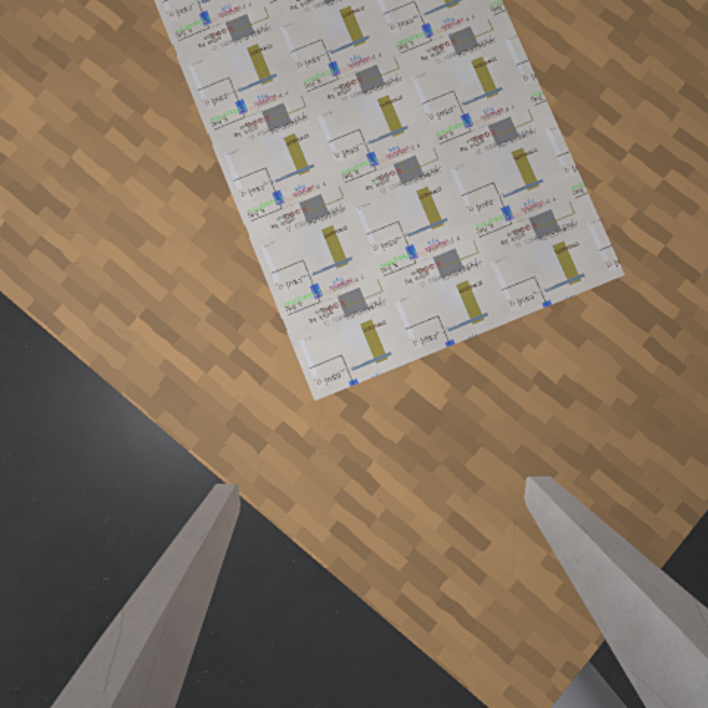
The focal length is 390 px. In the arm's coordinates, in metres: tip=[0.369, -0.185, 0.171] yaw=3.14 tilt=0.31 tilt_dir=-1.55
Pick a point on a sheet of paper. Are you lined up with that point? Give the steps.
Sheet of paper: at (388, 171)
Spot straight below the gripper: (367, 435)
Error right in the picture ≈ 0.020 m
Error up in the picture ≈ 0.167 m
Picture right, in the arm's axes = (cos(yaw), sin(yaw)) = (cos(3.14), sin(3.14)) = (-1.000, 0.002)
Picture up, in the arm's axes = (-sin(yaw), cos(yaw)) = (-0.002, -1.000)
Move = error right * picture right + error up * picture up = 0.020 * (-1.000, 0.002) + 0.167 * (-0.002, -1.000) = (-0.020, -0.167) m
Goal = tip + move = (0.369, -0.185) + (-0.020, -0.167) = (0.349, -0.352) m
Distance to move = sqrt((-0.020)^2 + (-0.167)^2) = 0.168 m
Lined up (within 0.02 m)? 0.168 >= 0.02, so no
